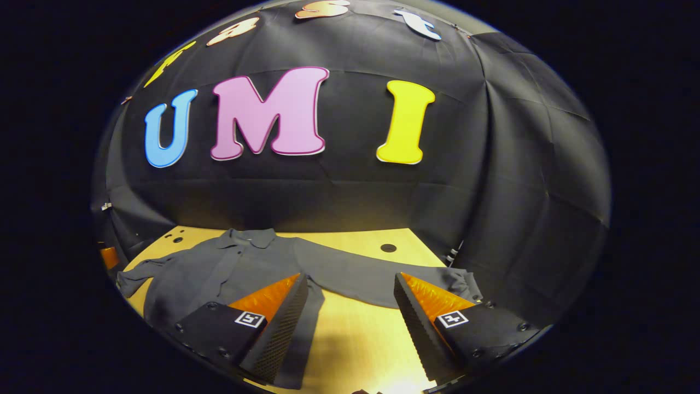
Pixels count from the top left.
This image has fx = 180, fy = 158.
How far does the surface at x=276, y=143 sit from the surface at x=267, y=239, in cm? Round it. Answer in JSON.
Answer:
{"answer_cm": 37}
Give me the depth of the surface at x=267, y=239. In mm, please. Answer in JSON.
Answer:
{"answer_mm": 565}
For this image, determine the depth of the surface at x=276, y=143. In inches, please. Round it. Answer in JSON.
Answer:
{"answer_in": 18}
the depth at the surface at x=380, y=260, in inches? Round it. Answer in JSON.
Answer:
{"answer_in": 20}
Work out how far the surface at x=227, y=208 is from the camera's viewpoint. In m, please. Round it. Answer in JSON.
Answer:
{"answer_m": 0.53}
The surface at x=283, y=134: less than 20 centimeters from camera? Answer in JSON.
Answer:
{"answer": false}
